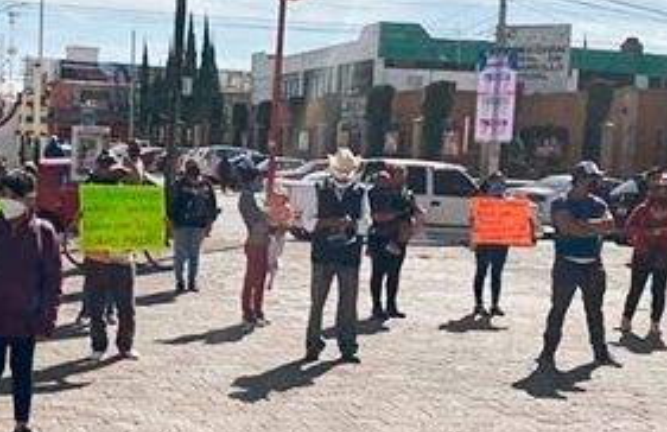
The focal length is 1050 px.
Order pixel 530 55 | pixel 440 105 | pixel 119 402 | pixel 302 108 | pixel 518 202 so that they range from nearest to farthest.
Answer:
pixel 119 402, pixel 518 202, pixel 440 105, pixel 530 55, pixel 302 108

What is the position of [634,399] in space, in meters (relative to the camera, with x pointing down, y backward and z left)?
(1.53, -9.07, -2.47)

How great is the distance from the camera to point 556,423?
8053mm

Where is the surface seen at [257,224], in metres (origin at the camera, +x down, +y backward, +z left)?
(0.09, -11.81, 0.86)

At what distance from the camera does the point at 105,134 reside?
2200 cm

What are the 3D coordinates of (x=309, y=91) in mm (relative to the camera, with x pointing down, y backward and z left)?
(-8830, -74831, 1747)

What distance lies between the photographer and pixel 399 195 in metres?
12.3

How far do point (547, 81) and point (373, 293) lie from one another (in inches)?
2013

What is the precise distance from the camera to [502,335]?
39.3 ft

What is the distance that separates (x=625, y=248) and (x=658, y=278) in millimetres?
13247

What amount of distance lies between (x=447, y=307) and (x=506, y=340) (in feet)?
7.74

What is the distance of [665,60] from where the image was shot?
7284 cm

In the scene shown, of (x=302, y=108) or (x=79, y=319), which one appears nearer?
(x=79, y=319)

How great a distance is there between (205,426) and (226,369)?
193cm

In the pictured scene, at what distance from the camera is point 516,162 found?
165 feet

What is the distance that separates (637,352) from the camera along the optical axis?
11458 mm

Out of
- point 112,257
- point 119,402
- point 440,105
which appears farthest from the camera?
point 440,105

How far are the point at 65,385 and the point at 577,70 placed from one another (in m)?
63.6

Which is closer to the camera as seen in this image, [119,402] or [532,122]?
[119,402]

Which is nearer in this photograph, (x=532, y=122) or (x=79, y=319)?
(x=79, y=319)

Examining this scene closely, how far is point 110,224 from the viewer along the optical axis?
9.70 metres

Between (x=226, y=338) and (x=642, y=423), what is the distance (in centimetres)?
419

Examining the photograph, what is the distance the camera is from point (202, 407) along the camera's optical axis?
7.75 metres
